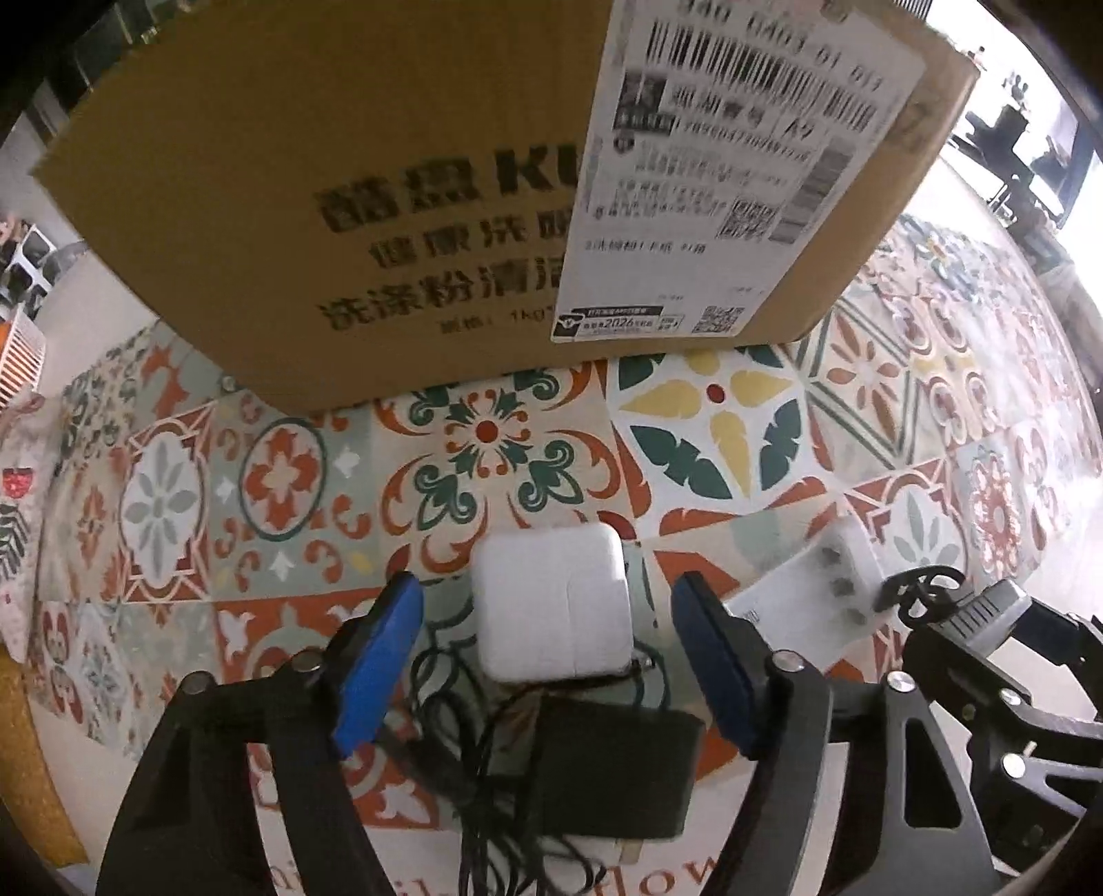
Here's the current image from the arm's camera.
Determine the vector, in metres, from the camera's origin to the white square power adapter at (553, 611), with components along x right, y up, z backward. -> [0.002, -0.039, -0.112]
